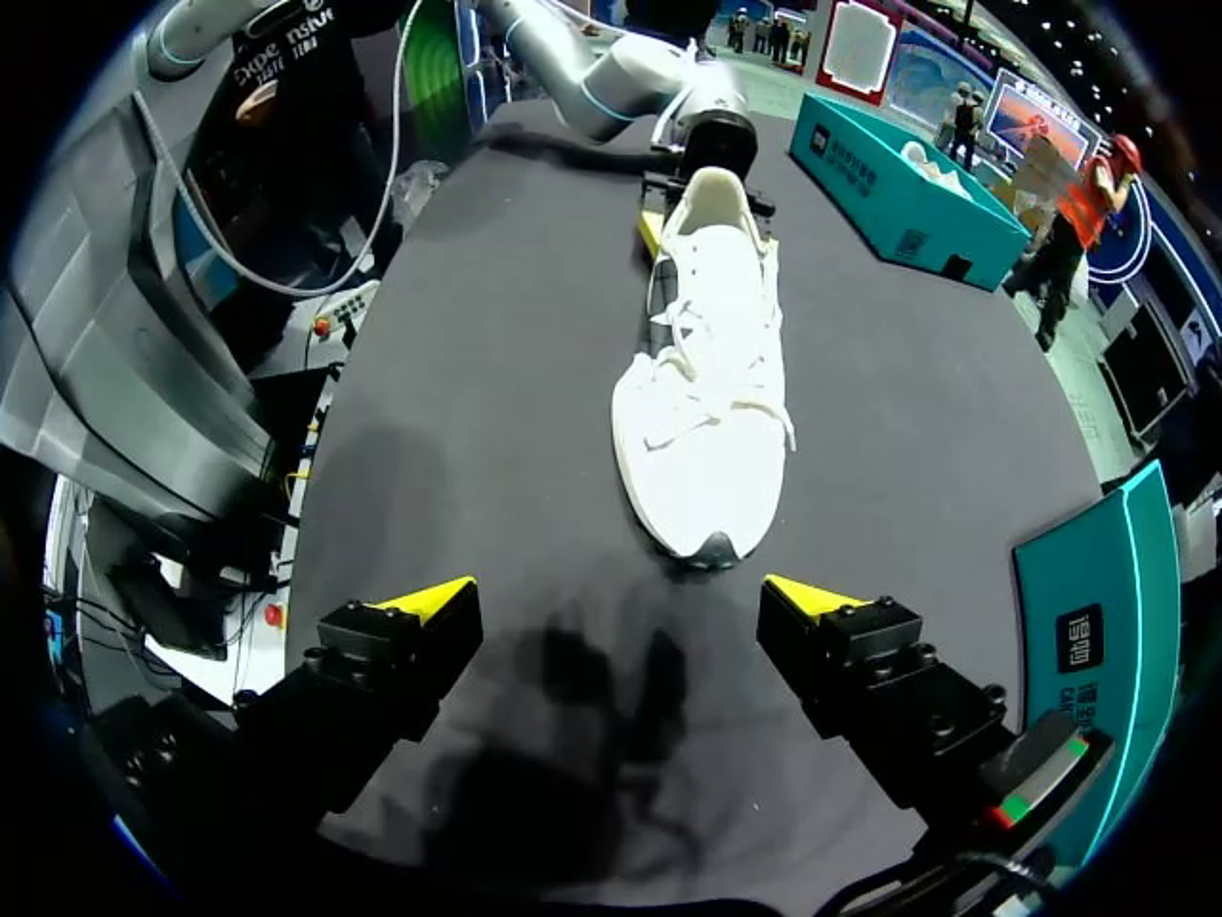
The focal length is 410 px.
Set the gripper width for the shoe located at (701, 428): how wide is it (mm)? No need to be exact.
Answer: 105
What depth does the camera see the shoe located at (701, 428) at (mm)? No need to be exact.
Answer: 217
